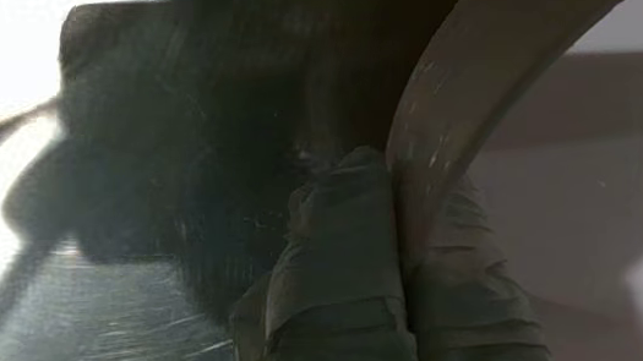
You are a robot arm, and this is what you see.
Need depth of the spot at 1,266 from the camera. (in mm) Depth: 165 millimetres.
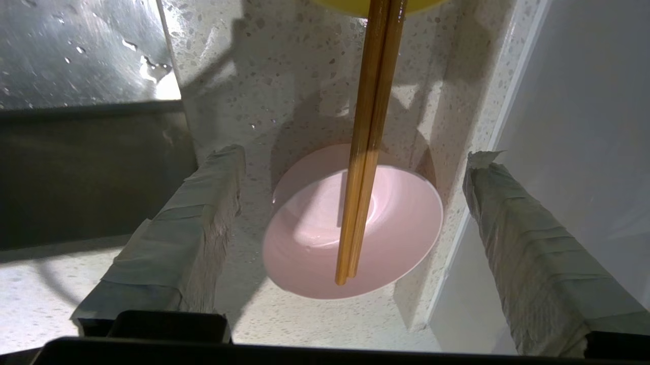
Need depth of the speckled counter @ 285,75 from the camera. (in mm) Depth: 188 millimetres.
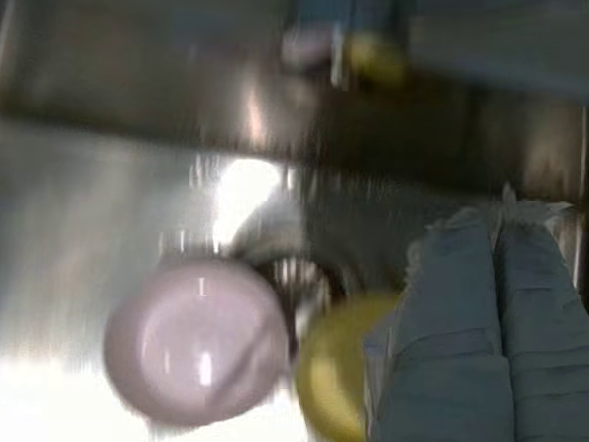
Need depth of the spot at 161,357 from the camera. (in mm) Depth: 480 millimetres.
